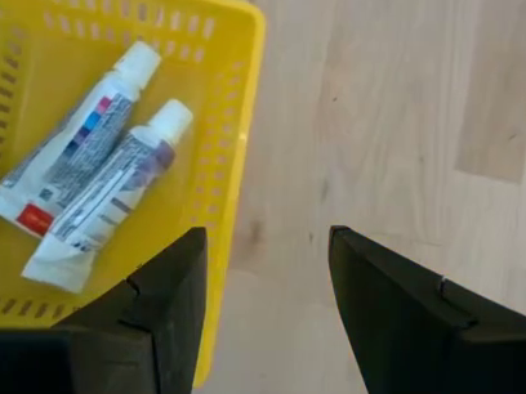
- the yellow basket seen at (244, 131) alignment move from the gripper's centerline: Left by 0.4 centimeters / up by 1.4 centimeters
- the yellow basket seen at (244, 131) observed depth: 16.2 centimeters
